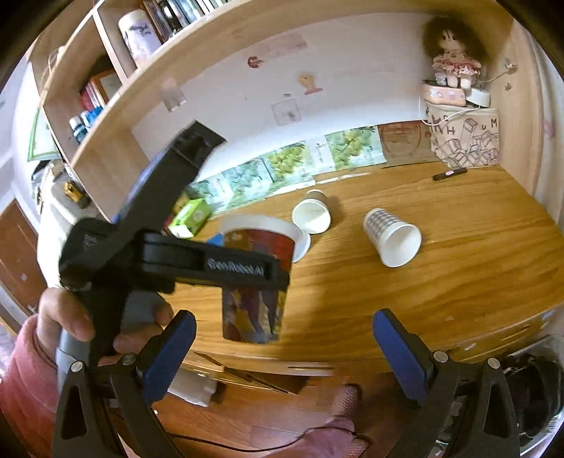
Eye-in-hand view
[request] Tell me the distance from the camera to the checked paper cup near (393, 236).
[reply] 276 millimetres
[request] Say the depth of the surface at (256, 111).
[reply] 525 millimetres
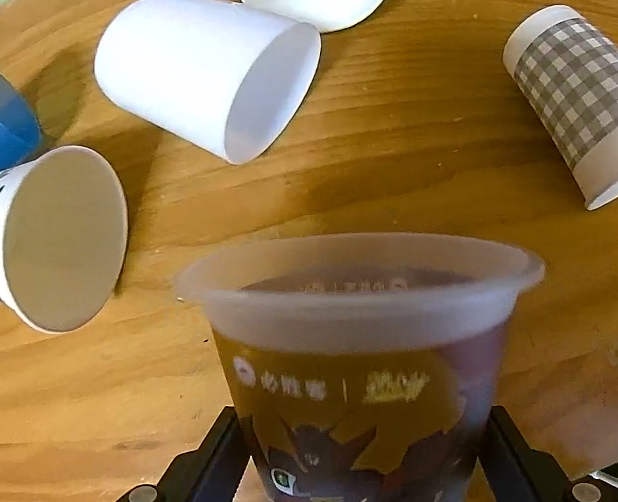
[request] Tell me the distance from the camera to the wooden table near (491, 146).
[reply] 174 millimetres
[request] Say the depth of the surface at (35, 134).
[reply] 184 millimetres
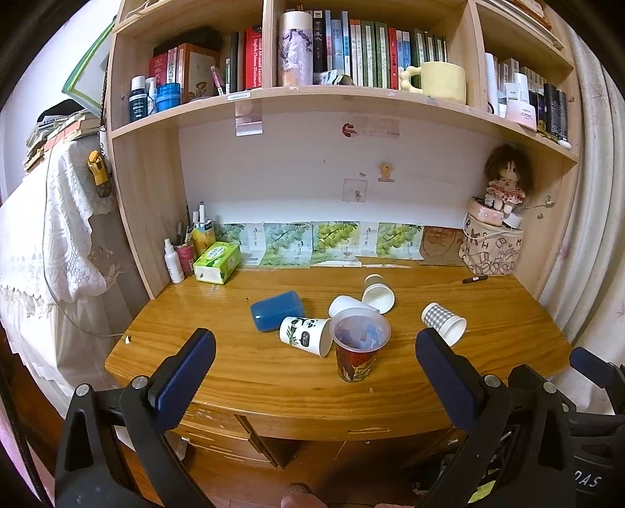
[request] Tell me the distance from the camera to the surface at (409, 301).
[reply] 549 millimetres
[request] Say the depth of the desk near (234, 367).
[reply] 391 millimetres
